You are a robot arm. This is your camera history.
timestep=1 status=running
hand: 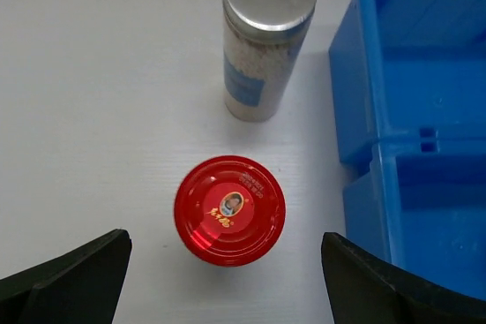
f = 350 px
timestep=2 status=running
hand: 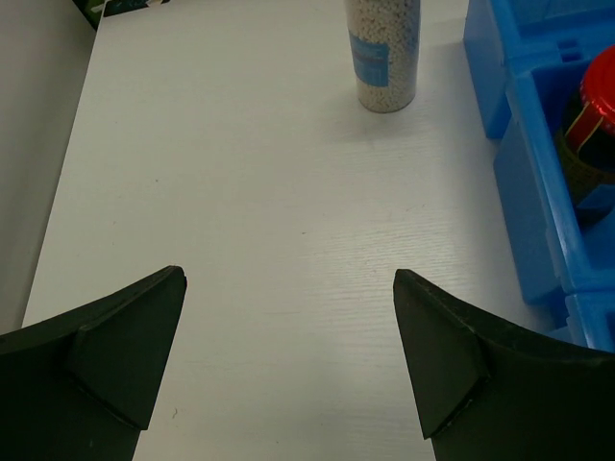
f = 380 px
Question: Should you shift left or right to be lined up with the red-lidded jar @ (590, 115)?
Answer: right

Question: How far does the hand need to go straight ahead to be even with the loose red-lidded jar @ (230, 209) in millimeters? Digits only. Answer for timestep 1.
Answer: 42

